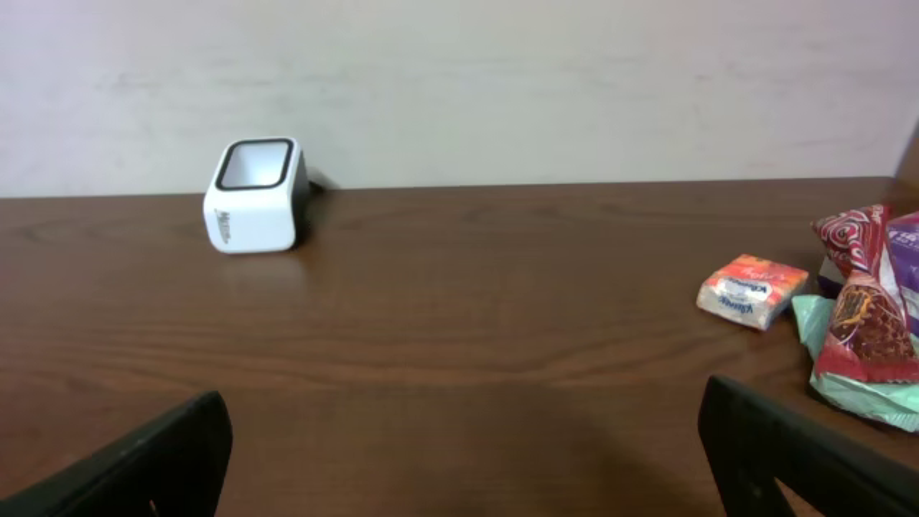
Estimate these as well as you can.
[request] How far must I translate sideways so my jaws align with the teal packet near (885,402)?
[reply] right: 249 mm
[request] Is the white barcode scanner near (256,194) less than 300 mm away from the gripper tips or not?
[reply] nope
[request] Measured only along the gripper's pointing direction, how far away from the fingertips is the teal packet near (885,402)?
[reply] 139 mm
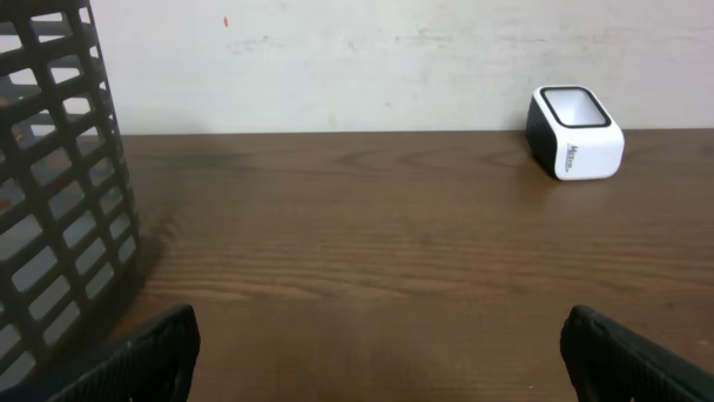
[request] How far must I translate sideways so my jaws align with the dark grey basket near (74,256)?
[reply] left: 210 mm
[request] Measured only along the gripper's pointing direction, how far away from the fingertips is the dark grey basket near (74,256)?
[reply] 143 mm
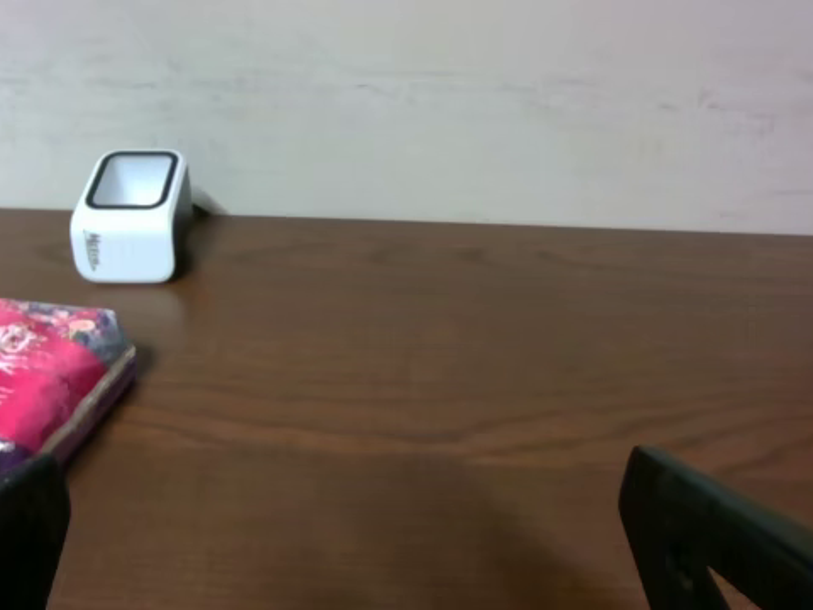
[request] How far must I translate sideways so my jaws align with the white barcode scanner near (134,209)?
[reply] left: 171 mm
[request] Measured only along the gripper's pointing direction, how far away from the fingertips is the white barcode scanner near (134,209)?
[reply] 377 mm
